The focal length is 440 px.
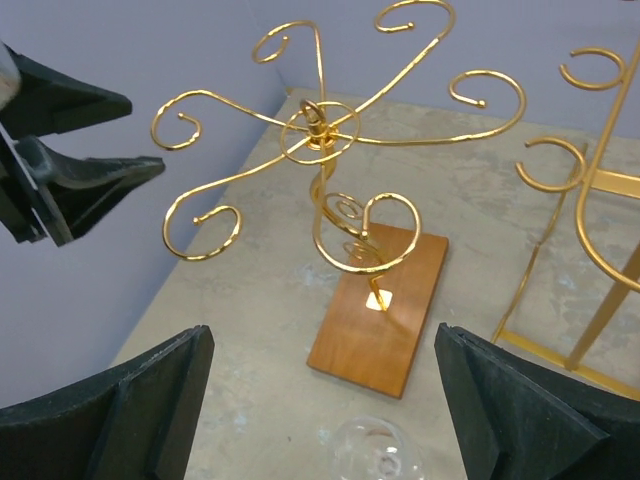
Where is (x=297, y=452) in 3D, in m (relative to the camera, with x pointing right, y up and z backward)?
(-0.026, -0.247, -0.500)

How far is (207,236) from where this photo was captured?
70.5cm

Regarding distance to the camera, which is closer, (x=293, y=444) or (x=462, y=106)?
(x=293, y=444)

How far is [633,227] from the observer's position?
20.29 inches

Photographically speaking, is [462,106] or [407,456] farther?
[462,106]

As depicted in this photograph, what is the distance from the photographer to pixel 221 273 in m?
0.659

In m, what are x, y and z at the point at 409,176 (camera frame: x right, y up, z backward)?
(0.134, 0.095, -0.649)

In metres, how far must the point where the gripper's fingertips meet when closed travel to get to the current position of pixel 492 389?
0.063

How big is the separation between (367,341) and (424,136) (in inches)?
13.49

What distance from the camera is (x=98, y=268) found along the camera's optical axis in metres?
0.609

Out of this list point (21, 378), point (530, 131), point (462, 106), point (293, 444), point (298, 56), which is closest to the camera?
point (293, 444)

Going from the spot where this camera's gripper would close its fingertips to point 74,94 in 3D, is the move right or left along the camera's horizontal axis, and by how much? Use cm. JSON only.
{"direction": "left", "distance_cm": 15.6}

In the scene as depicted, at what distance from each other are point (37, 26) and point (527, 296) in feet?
2.066

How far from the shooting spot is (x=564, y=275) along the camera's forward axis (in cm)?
51.1

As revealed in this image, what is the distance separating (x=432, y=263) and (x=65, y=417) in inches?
20.16

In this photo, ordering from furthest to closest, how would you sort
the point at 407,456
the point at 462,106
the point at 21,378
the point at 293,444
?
the point at 462,106
the point at 21,378
the point at 293,444
the point at 407,456

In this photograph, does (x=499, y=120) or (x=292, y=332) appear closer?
(x=292, y=332)

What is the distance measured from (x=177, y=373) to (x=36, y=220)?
0.607ft

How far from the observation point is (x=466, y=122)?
0.670 metres

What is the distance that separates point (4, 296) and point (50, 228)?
0.363 m

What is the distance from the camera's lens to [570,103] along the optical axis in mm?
581

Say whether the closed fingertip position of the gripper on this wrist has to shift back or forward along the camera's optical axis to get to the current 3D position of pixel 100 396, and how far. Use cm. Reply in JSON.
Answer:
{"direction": "back", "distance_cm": 6.8}

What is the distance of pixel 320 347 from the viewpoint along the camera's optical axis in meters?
0.535

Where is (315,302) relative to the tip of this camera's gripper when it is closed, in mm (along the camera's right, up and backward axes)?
(-7, -57, -442)

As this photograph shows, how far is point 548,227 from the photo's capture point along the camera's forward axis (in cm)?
54.4

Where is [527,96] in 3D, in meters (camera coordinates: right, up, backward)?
(0.293, 0.202, -0.605)

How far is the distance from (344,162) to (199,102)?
24.5 cm
